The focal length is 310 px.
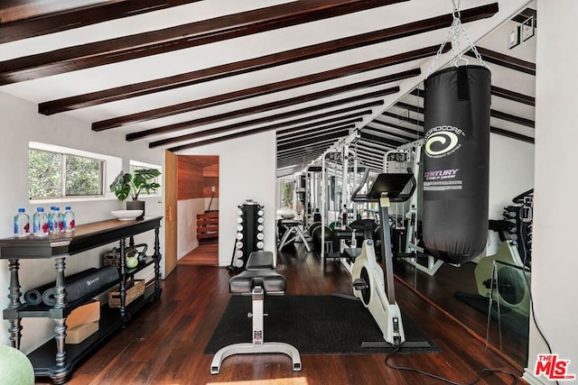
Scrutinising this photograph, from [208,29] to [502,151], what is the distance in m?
2.36

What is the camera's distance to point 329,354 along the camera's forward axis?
8.32ft

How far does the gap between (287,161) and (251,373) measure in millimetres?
9057

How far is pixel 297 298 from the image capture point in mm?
3885

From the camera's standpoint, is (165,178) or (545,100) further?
(165,178)

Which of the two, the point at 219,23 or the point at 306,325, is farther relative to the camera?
the point at 306,325

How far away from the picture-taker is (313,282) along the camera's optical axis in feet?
15.1

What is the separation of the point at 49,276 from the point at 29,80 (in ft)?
5.25

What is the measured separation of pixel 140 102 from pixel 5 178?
1.18m

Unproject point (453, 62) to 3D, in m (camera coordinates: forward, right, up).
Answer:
(2.01, 1.05, 0.83)

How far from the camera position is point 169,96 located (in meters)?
2.90

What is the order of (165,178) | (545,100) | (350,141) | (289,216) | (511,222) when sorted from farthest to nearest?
(289,216) > (350,141) > (165,178) > (511,222) > (545,100)

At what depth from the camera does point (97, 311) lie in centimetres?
286

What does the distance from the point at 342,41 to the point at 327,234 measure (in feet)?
14.1

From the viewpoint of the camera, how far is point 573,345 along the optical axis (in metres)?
1.84

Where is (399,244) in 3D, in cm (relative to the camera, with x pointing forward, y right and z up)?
(495, 174, -82)

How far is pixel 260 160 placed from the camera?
553cm

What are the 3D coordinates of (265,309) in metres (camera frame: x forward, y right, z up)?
(3.51, -0.27, -1.31)

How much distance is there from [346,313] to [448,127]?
235 cm

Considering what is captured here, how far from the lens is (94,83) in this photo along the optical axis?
7.59 feet

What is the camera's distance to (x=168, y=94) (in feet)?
9.36

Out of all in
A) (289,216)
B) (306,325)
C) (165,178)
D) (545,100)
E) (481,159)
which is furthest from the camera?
(289,216)

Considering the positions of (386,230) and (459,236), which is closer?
(459,236)
